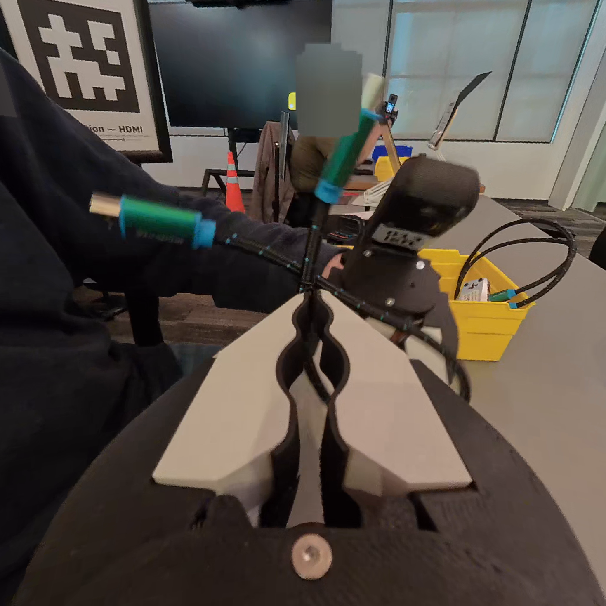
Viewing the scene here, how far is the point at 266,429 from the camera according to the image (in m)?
0.072

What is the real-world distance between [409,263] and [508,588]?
223 mm

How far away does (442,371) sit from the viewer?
0.209 metres

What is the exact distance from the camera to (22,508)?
226 millimetres

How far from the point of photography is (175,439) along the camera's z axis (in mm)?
70

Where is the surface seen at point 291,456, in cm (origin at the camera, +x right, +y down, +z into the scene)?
(-0.2, 3.5, 7.2)

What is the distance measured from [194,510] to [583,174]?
5762 mm

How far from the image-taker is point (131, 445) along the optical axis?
6.9cm

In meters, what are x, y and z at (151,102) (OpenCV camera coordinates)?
(-0.308, -0.404, 0.720)

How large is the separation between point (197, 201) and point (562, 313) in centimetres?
65.6

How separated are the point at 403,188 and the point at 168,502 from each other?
17.2 centimetres

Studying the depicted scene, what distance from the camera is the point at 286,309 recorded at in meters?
0.118

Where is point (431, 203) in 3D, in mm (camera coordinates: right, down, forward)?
(68, -52, 178)

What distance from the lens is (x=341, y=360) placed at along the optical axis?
96 millimetres

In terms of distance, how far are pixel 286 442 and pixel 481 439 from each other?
0.140ft

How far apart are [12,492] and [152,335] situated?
42.2 centimetres

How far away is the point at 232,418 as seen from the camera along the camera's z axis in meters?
0.075

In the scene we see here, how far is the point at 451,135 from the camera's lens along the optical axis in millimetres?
4611
